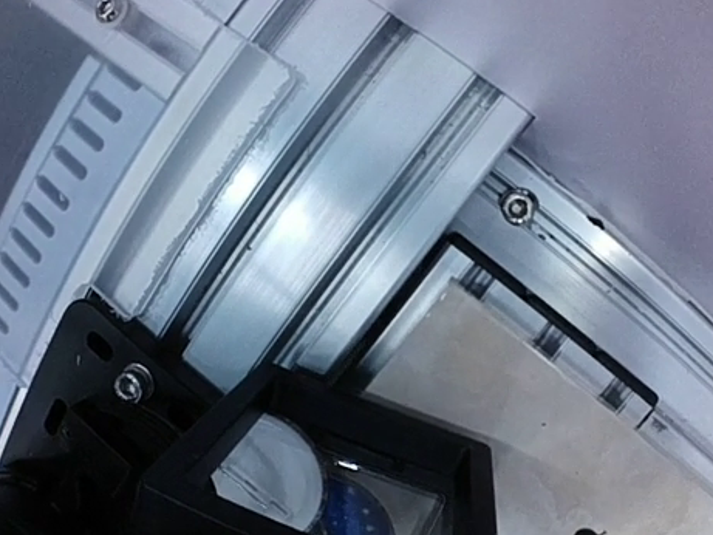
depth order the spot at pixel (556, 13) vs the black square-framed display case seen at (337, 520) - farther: The black square-framed display case seen at (337, 520)
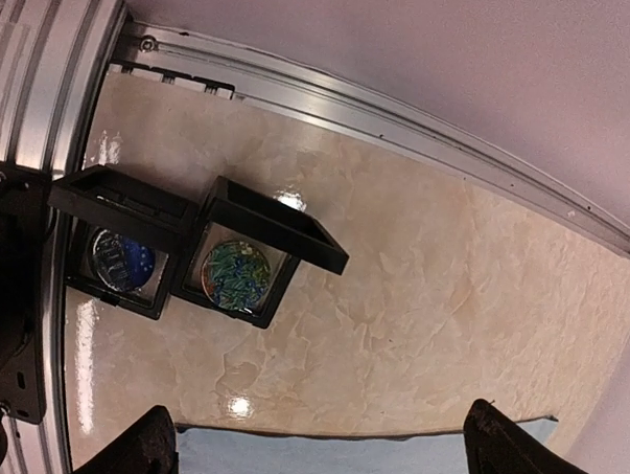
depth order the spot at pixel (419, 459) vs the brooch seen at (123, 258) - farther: The spot at pixel (419, 459)
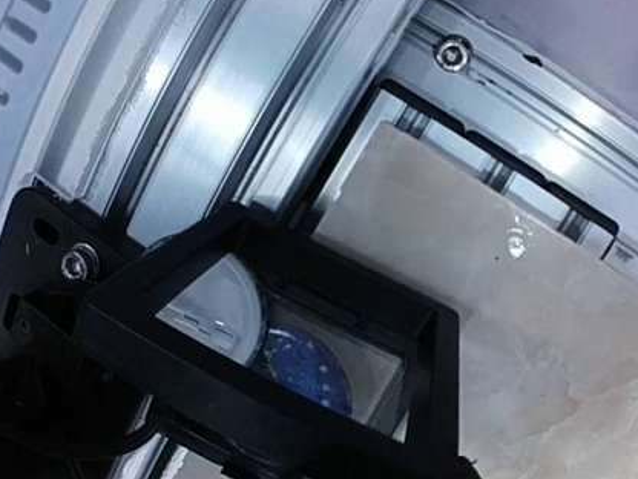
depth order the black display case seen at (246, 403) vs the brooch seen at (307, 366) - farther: The brooch
